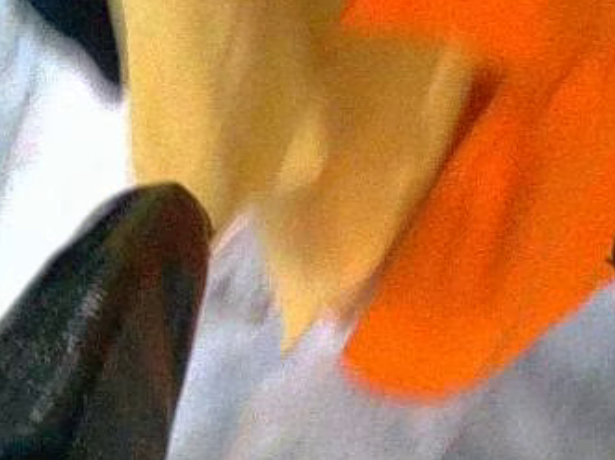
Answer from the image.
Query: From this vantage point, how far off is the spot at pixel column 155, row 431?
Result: 8.0 cm.
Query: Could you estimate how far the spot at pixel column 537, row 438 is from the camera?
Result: 73.3 cm.
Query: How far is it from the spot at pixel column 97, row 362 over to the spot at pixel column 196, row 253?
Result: 3.1 cm.
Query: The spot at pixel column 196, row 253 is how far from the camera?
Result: 9.6 cm.
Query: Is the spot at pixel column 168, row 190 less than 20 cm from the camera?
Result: Yes.
